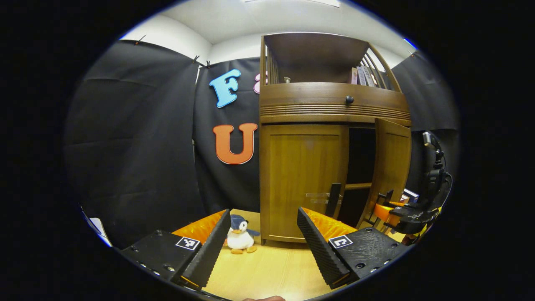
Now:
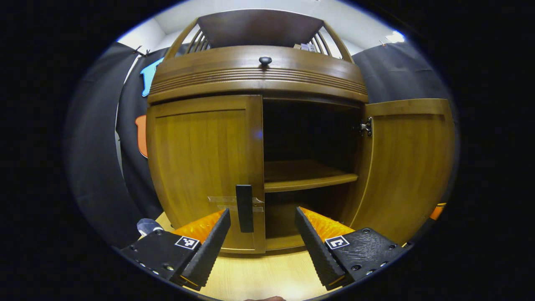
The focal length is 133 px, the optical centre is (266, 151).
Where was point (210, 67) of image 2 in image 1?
[311, 101]
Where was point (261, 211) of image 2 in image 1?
[340, 203]
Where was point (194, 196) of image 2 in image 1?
[294, 194]
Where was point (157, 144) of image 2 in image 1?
[270, 155]
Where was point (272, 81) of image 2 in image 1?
[355, 115]
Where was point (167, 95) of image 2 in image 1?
[281, 119]
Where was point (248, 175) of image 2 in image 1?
[336, 180]
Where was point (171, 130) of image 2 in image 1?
[285, 145]
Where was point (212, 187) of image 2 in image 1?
[311, 187]
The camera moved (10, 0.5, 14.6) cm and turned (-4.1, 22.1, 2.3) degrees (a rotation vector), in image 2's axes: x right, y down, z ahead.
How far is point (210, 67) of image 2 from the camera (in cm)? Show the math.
Same point in image 1: (311, 101)
Lens distortion: too large to triangulate
Depth ≈ 20.1 cm
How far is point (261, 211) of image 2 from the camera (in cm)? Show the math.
Same point in image 1: (340, 203)
Lens distortion: too large to triangulate
Depth ≈ 28.1 cm
